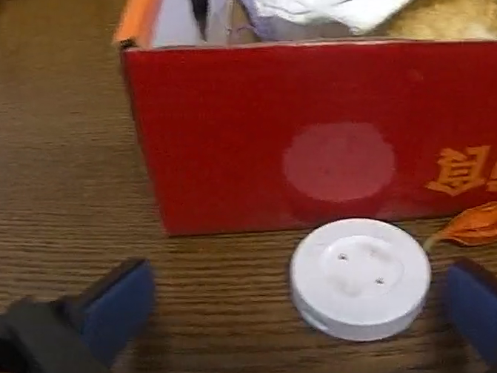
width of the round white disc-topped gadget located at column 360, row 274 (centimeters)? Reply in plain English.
Somewhere near 4.0 cm.
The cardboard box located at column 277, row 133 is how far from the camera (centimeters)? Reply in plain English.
I'd say 15.2 cm.
